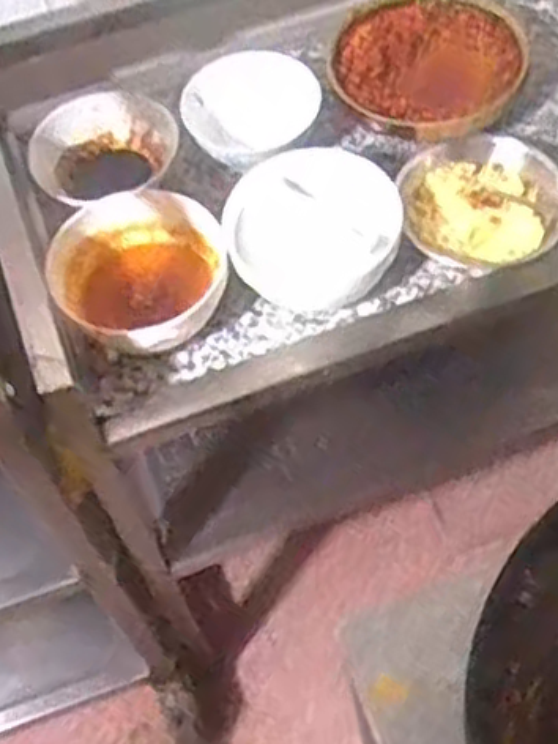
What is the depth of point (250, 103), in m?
0.935
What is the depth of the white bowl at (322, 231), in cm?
88.4
